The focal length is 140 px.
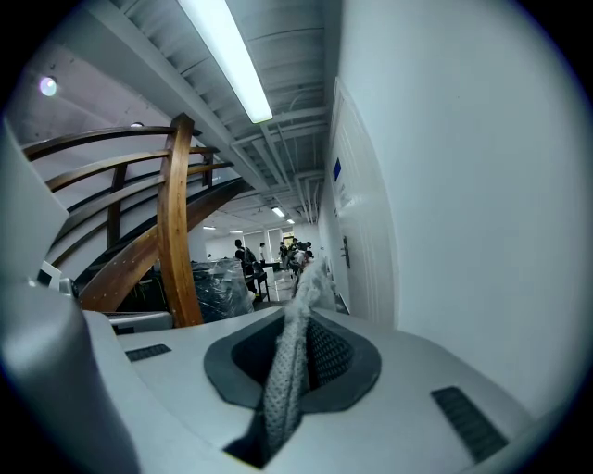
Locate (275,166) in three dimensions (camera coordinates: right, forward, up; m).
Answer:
(-0.314, 1.917, 1.069)

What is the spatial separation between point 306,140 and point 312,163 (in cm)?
53.9

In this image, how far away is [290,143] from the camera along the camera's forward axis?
1597 mm

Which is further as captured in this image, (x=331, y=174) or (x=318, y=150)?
(x=318, y=150)

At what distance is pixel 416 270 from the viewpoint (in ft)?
1.311

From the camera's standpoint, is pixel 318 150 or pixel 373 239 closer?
pixel 373 239

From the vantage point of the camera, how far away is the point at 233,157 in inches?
60.83

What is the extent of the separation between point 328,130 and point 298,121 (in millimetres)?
327

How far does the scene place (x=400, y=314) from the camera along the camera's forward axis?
1.613 feet

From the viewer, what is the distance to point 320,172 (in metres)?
2.064

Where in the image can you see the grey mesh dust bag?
[297,318]

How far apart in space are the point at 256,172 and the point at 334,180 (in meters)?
1.340

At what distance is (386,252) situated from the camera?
603mm

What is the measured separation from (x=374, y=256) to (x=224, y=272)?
54.92 inches

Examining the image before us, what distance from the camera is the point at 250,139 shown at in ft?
4.212

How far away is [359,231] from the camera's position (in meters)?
0.950

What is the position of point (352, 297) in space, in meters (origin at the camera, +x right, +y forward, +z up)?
(0.601, 1.385, -0.641)

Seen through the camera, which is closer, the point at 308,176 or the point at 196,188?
the point at 308,176
